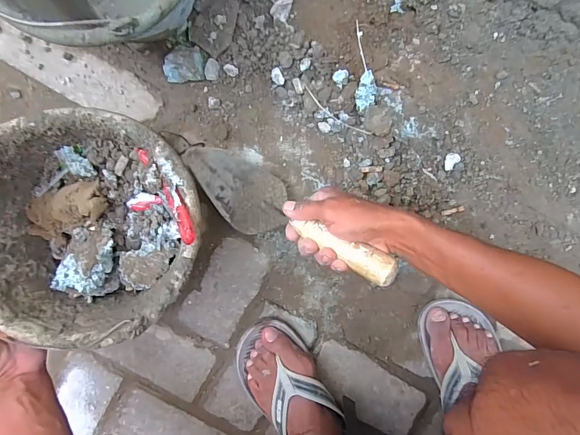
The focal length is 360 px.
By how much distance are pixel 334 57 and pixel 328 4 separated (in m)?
0.08

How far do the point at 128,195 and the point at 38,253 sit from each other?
0.499ft

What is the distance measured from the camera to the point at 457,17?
19.64 inches

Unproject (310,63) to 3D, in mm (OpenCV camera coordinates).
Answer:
(27, -206, 484)

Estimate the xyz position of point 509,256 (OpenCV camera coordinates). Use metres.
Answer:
(0.213, 0.038, 0.350)

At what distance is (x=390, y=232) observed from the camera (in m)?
0.39

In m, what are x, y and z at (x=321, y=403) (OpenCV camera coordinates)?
(0.042, 0.255, 0.494)

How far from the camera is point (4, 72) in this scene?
1.662 feet

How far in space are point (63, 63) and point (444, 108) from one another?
540 mm

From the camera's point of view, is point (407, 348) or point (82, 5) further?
point (407, 348)

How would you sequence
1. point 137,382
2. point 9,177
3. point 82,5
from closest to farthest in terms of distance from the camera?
1. point 9,177
2. point 82,5
3. point 137,382

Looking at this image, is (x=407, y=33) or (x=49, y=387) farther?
(x=407, y=33)

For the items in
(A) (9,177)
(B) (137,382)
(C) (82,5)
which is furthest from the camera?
(B) (137,382)

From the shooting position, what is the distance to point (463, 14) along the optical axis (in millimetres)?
497

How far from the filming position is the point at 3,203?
40.1cm

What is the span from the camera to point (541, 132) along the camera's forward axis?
1.709 feet

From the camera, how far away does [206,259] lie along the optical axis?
21.25 inches

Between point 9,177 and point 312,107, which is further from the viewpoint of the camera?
point 312,107

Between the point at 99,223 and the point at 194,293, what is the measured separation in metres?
0.18

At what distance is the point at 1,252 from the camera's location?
1.339 ft

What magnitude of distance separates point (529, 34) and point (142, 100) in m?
0.55

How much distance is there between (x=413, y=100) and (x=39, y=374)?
59.0 cm

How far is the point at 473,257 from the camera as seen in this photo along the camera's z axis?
1.188 feet
